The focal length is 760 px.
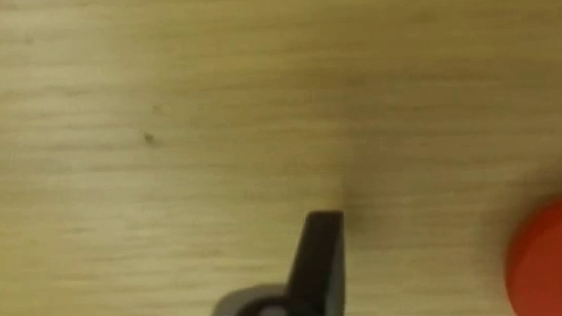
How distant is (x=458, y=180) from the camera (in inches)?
6.30

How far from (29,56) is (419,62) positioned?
7.9cm

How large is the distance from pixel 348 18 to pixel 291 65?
0.051 ft

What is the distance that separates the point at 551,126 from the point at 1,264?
0.128m

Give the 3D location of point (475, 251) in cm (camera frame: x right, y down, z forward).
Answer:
(4.3, 2.1, 16.6)

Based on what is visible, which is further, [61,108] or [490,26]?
[61,108]

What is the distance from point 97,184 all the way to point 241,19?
51 millimetres

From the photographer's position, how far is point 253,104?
0.161 m

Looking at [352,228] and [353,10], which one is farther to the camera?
[352,228]

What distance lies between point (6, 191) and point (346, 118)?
77 mm

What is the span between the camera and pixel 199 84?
161mm

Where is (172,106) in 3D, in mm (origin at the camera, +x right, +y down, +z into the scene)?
(-22, -11, 164)

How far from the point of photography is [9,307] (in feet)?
0.633

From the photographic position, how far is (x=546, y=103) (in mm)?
149

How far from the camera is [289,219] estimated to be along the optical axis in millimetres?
171

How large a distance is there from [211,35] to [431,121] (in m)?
0.048

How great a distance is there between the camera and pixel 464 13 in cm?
14.5

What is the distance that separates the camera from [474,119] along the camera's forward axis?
0.154 m

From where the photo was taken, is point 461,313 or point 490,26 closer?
point 490,26

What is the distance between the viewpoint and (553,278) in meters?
0.154

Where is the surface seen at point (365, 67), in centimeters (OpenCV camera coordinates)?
(1.7, -1.8, 15.3)
